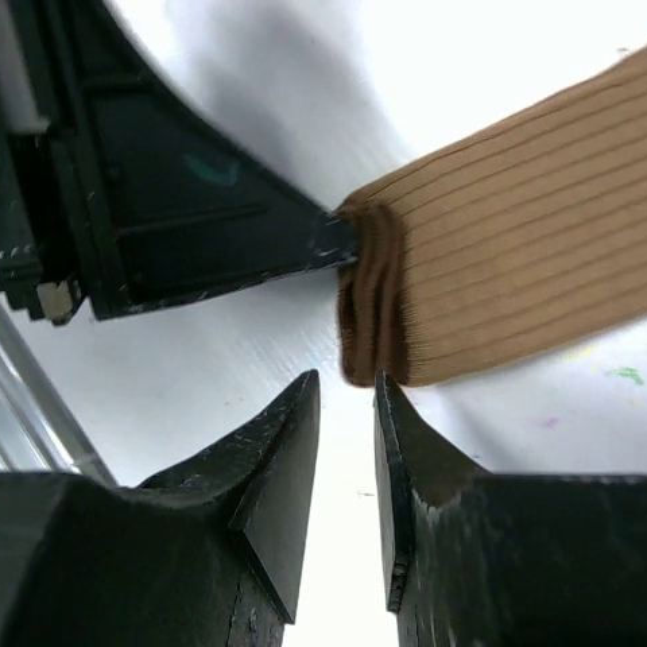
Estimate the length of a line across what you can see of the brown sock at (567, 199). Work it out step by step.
Real span ≈ 7.7 cm
Edges: (537, 105), (609, 327)
Apparent span = sqrt((609 - 537)^2 + (327 - 105)^2) = 233 px
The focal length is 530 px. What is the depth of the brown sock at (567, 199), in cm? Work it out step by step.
Distance = focal length * real span / apparent span = 530 * 7.7 / 233 = 17.5 cm
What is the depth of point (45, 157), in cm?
13.1
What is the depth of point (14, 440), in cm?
28.9
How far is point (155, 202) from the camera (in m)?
0.15
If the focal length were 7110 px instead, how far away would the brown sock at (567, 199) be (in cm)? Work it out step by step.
Distance = focal length * real span / apparent span = 7110 * 7.7 / 233 = 235.0 cm
